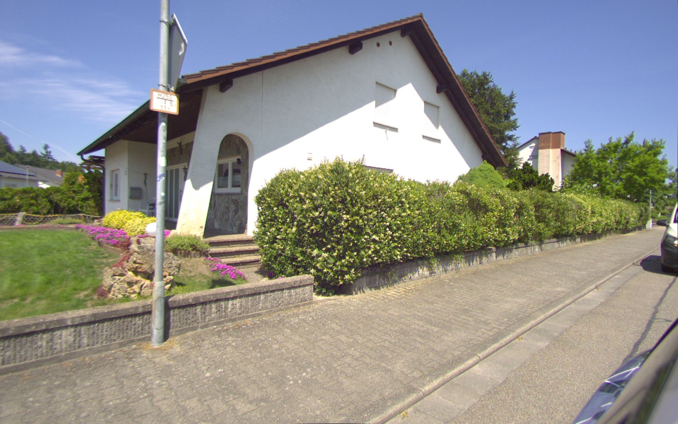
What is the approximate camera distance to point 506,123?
94.3 ft

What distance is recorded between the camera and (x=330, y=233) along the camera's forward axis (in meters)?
5.54

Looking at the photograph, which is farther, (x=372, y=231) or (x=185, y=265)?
(x=185, y=265)

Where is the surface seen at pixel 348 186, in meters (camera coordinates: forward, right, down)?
(5.38, 0.22, -0.32)

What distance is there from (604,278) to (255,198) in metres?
7.48

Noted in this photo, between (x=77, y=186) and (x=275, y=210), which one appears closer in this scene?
(x=275, y=210)

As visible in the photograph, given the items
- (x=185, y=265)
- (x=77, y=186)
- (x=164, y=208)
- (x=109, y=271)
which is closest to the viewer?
(x=164, y=208)

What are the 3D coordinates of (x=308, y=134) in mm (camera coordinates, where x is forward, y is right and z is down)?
(9784, -740, -1960)

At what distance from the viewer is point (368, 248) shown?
5500mm

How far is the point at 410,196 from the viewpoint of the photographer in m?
6.08

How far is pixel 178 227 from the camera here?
25.2ft

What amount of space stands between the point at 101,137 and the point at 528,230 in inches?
579

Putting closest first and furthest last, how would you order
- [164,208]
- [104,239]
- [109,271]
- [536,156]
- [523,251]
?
[164,208] < [109,271] < [104,239] < [523,251] < [536,156]

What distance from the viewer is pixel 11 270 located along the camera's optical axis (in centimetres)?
568

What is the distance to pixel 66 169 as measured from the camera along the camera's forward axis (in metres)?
23.6

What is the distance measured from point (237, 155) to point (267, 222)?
3934 mm

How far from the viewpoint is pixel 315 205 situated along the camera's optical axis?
5.67 metres

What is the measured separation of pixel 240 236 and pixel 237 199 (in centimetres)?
151

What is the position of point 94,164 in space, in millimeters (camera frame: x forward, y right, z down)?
(16989, -11608, -2017)

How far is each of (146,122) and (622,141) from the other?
30.8 meters

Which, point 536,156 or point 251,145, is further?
point 536,156

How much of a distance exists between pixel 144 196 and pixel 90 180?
8.21 meters

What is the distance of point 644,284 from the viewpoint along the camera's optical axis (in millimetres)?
7005
